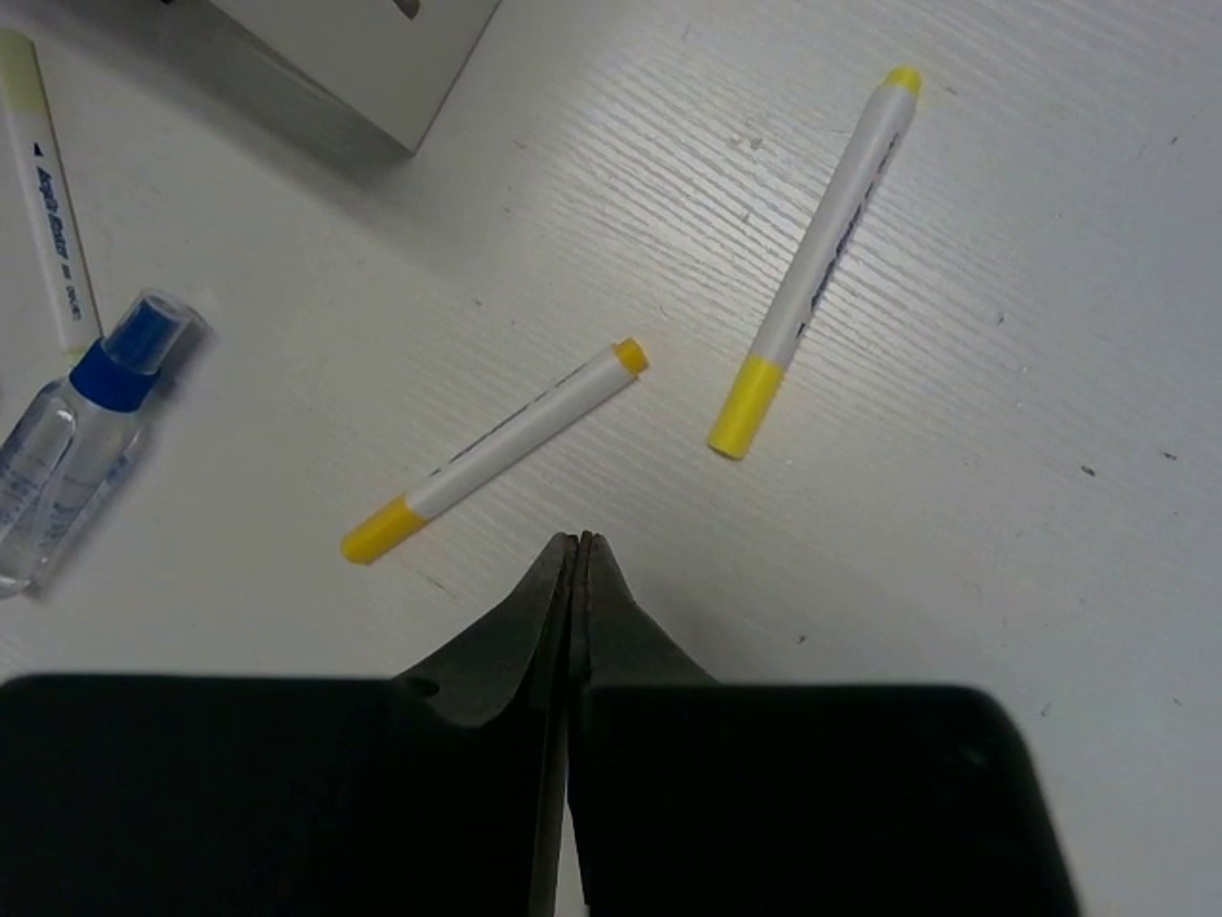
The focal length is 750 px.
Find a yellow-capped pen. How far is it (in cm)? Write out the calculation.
Location: (888, 113)
Endpoints: (720, 453), (911, 68)
Size in pixels = sqrt((911 - 720)**2 + (453 - 68)**2) = 430 px
Physical size ~ 12.5 cm
Distance from the camera = focal length * physical size / size in pixels = 750 * 12.5 / 430 = 21.8 cm
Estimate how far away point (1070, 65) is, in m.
0.212
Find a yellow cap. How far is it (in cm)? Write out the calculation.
Location: (757, 383)
Endpoints: (722, 453), (768, 361)
Size in pixels = sqrt((768 - 722)**2 + (453 - 361)**2) = 103 px
Physical size ~ 3.1 cm
Distance from the camera = focal length * physical size / size in pixels = 750 * 3.1 / 103 = 22.6 cm
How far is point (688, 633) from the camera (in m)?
0.245
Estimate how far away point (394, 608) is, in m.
0.264
